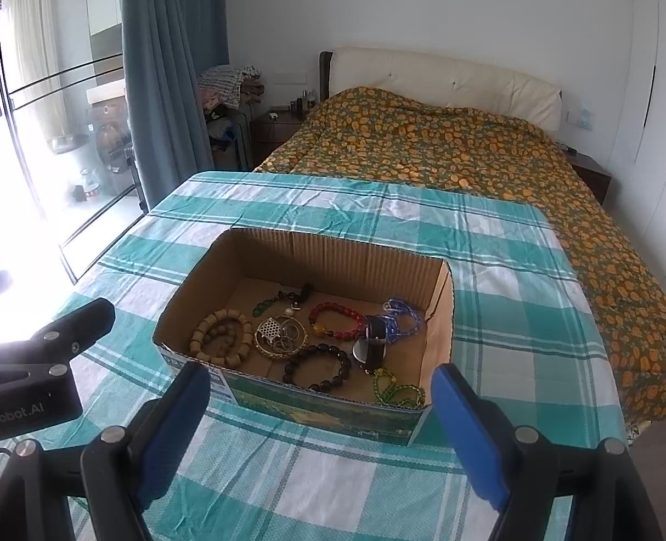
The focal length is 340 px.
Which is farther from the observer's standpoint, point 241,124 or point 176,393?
point 241,124

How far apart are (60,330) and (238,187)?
68.3 cm

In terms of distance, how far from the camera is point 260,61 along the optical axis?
2.226 meters

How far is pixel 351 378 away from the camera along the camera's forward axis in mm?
365

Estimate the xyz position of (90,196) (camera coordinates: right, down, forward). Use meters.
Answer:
(-2.104, -0.651, 2.331)

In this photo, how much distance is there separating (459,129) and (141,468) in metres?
2.160

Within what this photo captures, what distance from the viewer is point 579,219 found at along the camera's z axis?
1200 millimetres

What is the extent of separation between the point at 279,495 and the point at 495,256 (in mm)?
496

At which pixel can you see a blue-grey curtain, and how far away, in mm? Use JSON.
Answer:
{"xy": [171, 29], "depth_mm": 1361}

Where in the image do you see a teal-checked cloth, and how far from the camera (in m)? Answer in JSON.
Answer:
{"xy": [325, 496], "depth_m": 0.265}

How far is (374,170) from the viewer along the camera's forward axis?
4.961ft

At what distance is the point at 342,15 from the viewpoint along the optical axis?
188.5 centimetres

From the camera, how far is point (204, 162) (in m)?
1.934

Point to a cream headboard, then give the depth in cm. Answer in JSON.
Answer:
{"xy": [434, 78], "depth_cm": 190.4}

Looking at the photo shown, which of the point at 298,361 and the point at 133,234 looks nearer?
the point at 298,361

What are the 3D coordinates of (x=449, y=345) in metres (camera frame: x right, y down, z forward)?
(0.113, 0.072, 0.308)

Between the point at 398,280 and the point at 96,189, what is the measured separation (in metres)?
2.926

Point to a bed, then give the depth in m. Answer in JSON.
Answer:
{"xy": [462, 150], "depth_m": 1.751}

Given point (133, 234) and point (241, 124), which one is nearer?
point (133, 234)

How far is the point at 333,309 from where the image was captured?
44.8 centimetres

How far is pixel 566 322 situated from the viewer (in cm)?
41.7
